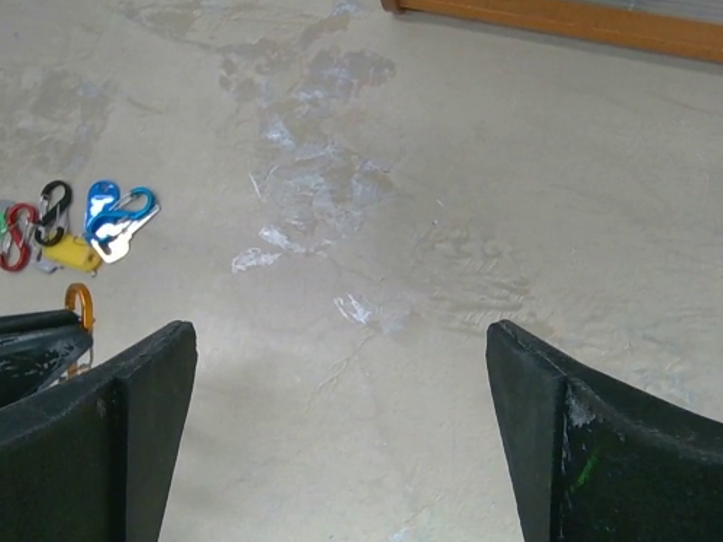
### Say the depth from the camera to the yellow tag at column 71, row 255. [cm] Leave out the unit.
39.3

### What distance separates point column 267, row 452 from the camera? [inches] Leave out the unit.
13.4

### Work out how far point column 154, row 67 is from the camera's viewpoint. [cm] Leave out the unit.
41.9

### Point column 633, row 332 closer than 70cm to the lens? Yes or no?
yes

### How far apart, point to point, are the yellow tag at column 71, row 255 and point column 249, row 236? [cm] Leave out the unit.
13.3

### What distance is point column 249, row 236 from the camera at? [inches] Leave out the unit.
14.7

